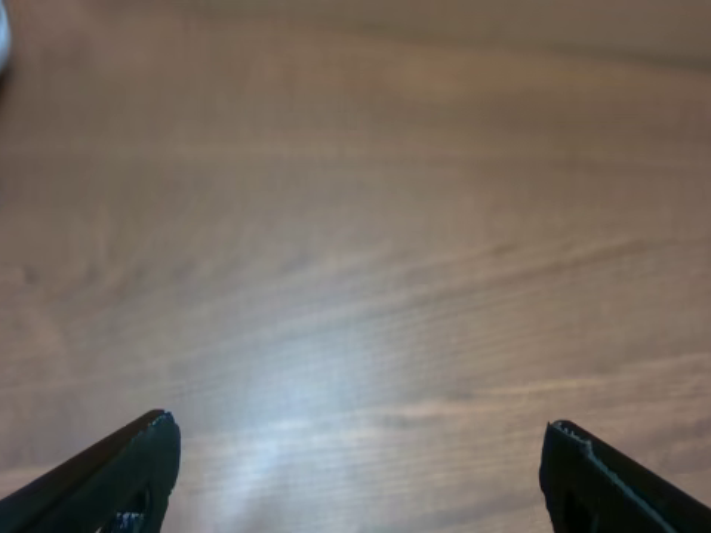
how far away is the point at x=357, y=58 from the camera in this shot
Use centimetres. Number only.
47.3
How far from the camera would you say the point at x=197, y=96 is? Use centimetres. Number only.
40.2
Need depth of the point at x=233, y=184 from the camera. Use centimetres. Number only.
37.7
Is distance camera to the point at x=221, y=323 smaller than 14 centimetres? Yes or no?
No.
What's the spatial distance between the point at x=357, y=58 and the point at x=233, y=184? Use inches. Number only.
7.7
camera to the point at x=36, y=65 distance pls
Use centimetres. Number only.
37.3
